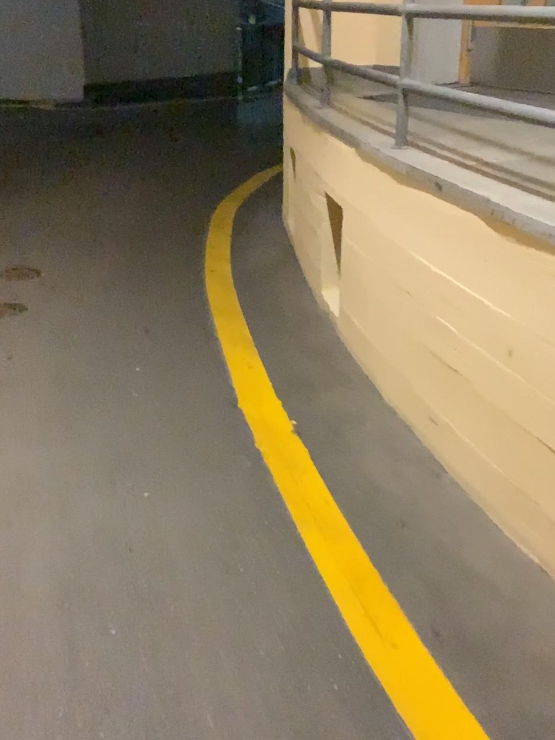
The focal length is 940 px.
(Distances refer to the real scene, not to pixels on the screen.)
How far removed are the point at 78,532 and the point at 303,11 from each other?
302 cm

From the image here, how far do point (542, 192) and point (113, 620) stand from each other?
163 centimetres

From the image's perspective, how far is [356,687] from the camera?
214 centimetres

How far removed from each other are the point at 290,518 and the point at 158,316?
1.93m

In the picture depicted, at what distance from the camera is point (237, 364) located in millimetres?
3559

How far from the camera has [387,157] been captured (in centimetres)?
341

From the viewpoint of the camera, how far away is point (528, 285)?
2.48 metres

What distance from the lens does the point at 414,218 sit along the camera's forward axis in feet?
10.5

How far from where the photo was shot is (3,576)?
2.54 m

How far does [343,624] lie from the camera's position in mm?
2352

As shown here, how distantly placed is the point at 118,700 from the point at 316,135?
311 cm

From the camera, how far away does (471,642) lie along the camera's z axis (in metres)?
2.28

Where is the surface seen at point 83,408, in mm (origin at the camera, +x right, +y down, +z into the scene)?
(-738, 148, 3533)

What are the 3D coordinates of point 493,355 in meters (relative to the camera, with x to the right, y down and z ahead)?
(0.61, -0.04, 2.70)

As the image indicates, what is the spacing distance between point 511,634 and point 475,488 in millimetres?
633

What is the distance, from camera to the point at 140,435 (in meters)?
3.33

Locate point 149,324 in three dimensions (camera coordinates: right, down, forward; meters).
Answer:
(-0.60, -0.21, 4.39)

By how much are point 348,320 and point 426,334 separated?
96 cm
